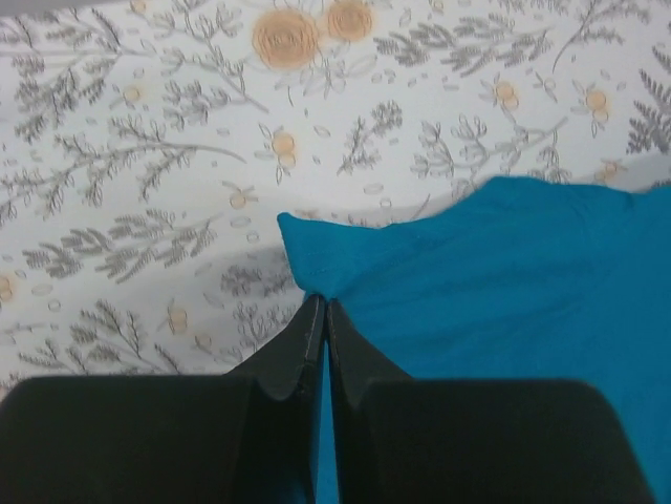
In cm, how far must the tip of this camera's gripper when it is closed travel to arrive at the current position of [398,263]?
8.5

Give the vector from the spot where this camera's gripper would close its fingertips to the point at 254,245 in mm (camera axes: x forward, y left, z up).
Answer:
(86, 40, 24)

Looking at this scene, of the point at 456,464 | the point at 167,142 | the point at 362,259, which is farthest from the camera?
the point at 167,142

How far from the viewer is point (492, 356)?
23.0 centimetres

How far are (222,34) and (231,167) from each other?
82 millimetres

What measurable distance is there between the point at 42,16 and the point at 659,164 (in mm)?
383

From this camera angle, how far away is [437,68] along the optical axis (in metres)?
0.249

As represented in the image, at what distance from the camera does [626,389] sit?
0.757 feet

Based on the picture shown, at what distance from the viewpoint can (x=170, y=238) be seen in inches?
9.19

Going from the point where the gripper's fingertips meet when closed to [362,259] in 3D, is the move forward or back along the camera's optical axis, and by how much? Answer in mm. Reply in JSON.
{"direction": "forward", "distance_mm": 68}

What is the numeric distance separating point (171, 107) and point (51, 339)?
0.484 ft

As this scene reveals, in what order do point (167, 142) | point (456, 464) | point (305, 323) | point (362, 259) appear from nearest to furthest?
point (456, 464)
point (305, 323)
point (362, 259)
point (167, 142)

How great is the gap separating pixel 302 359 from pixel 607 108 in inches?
10.52

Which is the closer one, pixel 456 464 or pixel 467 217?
pixel 456 464

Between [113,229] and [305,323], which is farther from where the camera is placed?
[113,229]

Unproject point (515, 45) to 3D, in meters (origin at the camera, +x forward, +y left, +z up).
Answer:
(0.252, -0.117, 0.130)

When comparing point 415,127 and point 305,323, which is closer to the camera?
point 305,323

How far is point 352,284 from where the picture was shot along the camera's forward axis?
0.217 m

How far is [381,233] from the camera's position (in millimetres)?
229

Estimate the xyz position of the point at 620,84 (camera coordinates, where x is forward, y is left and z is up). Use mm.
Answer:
(253, -182, 106)

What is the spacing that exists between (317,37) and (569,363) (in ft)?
0.791

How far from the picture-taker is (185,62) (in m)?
0.243

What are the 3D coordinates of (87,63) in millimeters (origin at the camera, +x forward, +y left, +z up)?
(240, 142, 114)

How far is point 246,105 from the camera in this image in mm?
242

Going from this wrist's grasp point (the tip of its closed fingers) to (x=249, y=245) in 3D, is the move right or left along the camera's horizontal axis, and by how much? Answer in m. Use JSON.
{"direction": "left", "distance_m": 0.043}

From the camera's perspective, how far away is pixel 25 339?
0.226 metres

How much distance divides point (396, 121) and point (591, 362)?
179 mm
